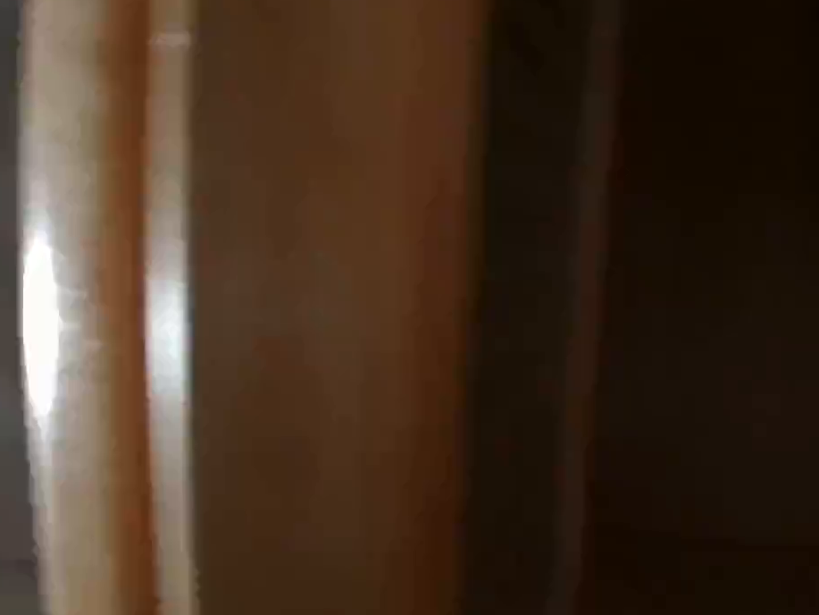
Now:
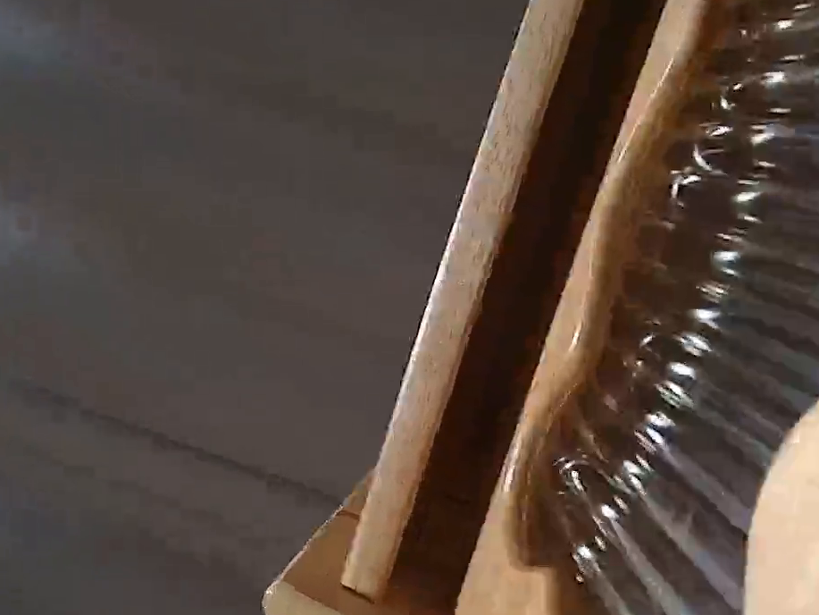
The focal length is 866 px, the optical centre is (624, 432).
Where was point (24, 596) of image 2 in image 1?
out of view
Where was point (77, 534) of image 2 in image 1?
out of view
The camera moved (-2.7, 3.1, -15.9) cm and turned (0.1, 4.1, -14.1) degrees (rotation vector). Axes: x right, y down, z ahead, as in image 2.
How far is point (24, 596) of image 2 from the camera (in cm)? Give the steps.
Same point in image 1: out of view, so can't triangulate
Estimated depth ≈ 117.2 cm
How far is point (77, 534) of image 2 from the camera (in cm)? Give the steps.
Same point in image 1: out of view, so can't triangulate
Estimated depth ≈ 114.9 cm
